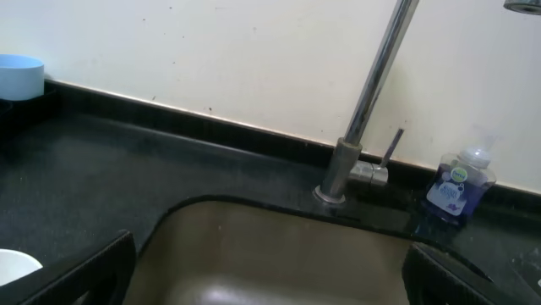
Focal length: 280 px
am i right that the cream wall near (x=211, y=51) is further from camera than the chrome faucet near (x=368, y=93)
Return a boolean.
True
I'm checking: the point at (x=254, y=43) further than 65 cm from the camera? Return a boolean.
False
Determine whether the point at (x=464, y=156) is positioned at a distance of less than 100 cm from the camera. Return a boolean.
True
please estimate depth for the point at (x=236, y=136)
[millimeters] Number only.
491
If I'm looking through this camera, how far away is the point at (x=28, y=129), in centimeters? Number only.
39.8
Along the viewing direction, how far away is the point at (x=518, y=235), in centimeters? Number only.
47.3
